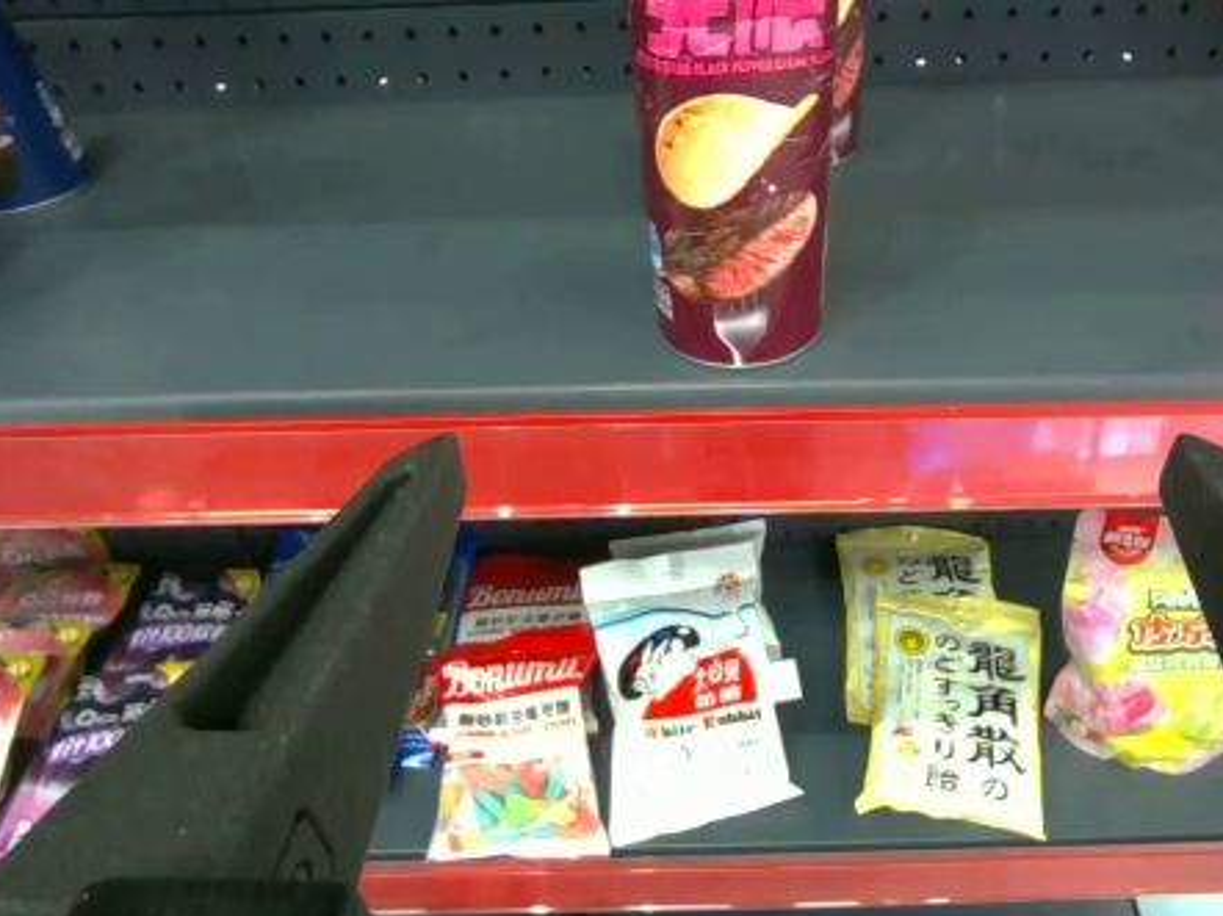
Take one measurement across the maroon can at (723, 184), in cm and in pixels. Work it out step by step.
True size ≈ 5.9 cm
Endpoints: (646, 184), (825, 184)
Size in pixels = 825 − 646 = 179 px
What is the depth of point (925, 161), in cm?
46.5
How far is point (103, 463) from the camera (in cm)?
33.5
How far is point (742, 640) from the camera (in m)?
0.698
